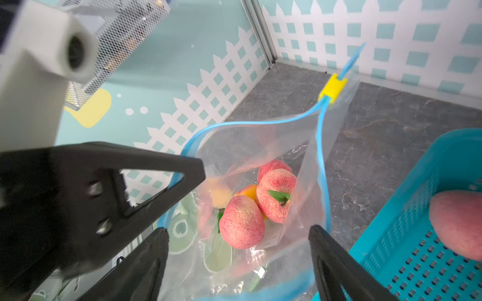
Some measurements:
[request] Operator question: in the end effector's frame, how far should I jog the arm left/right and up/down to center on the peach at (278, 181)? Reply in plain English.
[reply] To center the peach at (278, 181) on the tool axis, the gripper moves 6.5 centimetres right and 8.0 centimetres down.
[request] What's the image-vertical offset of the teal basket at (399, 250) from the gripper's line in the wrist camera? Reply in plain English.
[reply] From the hand camera's perspective, the teal basket at (399, 250) is offset from the gripper centerline by 14.8 centimetres down.
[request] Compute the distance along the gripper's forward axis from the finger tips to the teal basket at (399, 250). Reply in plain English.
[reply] The approach-axis offset between the TCP and the teal basket at (399, 250) is 9.5 centimetres.
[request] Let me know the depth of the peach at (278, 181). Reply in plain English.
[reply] Looking through the camera, the peach at (278, 181) is about 27.1 centimetres away.
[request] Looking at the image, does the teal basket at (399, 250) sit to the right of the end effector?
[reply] yes
